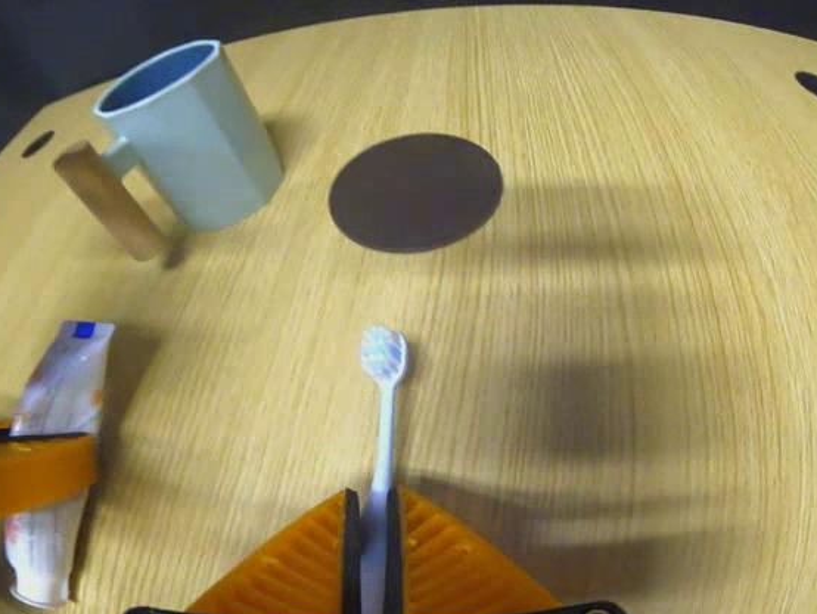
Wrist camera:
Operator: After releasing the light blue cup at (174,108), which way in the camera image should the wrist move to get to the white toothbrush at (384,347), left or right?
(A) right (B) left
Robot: A
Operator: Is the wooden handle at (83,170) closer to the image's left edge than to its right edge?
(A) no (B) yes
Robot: B
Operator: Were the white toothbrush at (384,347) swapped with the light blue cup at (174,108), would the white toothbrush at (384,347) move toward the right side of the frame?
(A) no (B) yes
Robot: A
